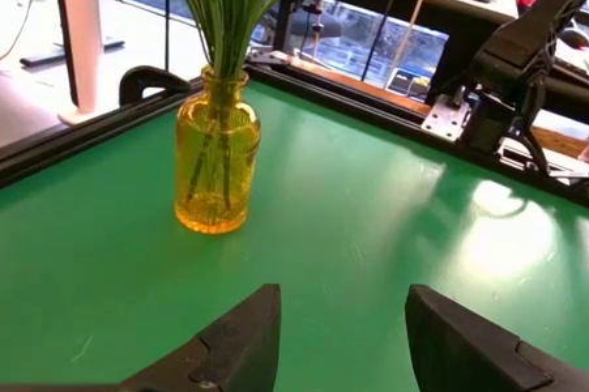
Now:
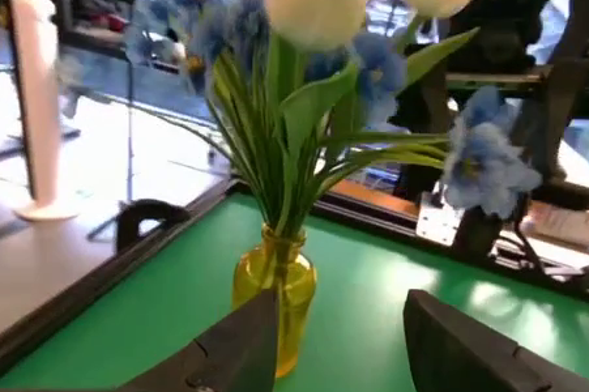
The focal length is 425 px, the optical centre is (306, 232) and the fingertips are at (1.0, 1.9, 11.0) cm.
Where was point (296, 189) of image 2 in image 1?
[240, 21]
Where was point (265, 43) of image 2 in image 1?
out of view
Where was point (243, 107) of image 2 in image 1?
out of view
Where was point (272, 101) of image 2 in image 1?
out of view
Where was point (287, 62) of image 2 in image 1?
out of view
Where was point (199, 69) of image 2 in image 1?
out of view
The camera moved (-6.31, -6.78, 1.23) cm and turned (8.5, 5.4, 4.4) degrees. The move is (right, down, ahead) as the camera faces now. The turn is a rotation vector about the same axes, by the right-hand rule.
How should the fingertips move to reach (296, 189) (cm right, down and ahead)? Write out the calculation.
Match in image 1: (240, 21)
Lens distortion: small
Corrected for the turn = (240, 21) rotated by (-8.5, -5.4, -4.4) degrees = (190, 98)
Parallax in x = 190 - 296 = -106 px
Pixels from centre = 190 - 306 = -116 px
Depth = (focal length * move right - pixels from centre * move ahead) / parallax = (425 * (-6.31) - (-116) * 1.23) / (-106) = (-2681.75 - (-142.68)) / (-106) = -2539.07 / (-106) = 24.0 cm
Right of the camera = (x - centre x) * depth / focal length = (296 - 306) * 24.0 / 425 = -0.6 cm
Down from the camera = (y - centre y) * depth / focal length = (189 - 232) * 24.0 / 425 = -2.4 cm
Offset = (right, down, depth) - fingertips = (-0.6, -2.4, 24.0) - (1.0, 1.9, 11.0) = (-1.6, -4.3, 13.0) cm
Would the fingertips close on that exact spot? no
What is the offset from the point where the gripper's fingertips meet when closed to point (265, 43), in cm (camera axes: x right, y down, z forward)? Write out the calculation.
Match in image 1: out of view, so can't triangulate
Depth by eye: about 20.1 cm
Right of the camera = (x - centre x) * depth / focal length = (265 - 306) * 20.1 / 425 = -1.9 cm
Down from the camera = (y - centre y) * depth / focal length = (43 - 232) * 20.1 / 425 = -8.9 cm
Offset = (right, down, depth) - fingertips = (-1.9, -8.9, 20.1) - (1.0, 1.9, 11.0) = (-2.9, -10.8, 9.1) cm
Would the fingertips close on that exact spot? no
